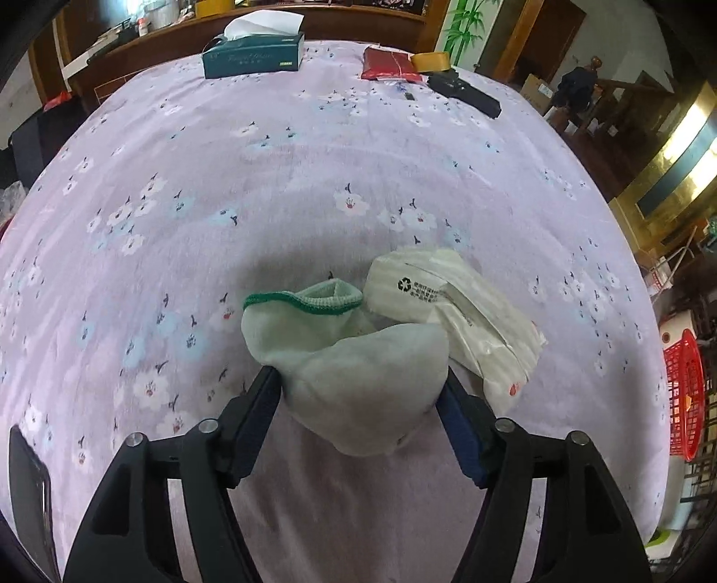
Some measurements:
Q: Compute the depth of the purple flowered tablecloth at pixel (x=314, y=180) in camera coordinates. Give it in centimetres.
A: 19.2 cm.
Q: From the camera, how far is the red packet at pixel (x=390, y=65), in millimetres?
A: 297 mm.
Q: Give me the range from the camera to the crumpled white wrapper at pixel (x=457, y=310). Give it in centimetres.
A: 13.3 cm.
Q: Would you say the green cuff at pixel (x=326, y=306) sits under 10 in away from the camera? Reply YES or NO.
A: YES.
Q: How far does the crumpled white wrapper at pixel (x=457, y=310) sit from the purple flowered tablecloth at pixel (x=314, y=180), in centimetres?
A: 13.9 cm.
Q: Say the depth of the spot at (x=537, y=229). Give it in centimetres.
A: 20.9 cm.
